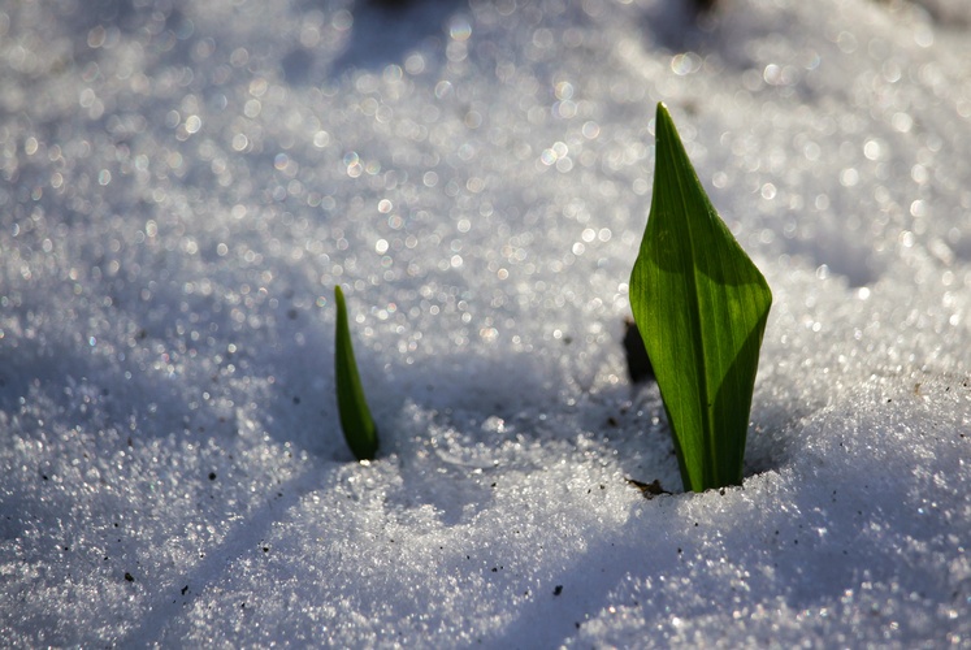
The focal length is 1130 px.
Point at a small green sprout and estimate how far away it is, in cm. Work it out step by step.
Location: (698, 317)
Edges: (662, 104), (722, 486)
Size in the image = √((722 - 662)² + (486 - 104)²) = 387 px
Physical size ≈ 7.5 cm
Distance = focal length × physical size / size in the image = 1130 × 7.5 / 387 = 21.9 cm
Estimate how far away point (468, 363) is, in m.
0.274
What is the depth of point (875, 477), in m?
0.223
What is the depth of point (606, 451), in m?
0.254
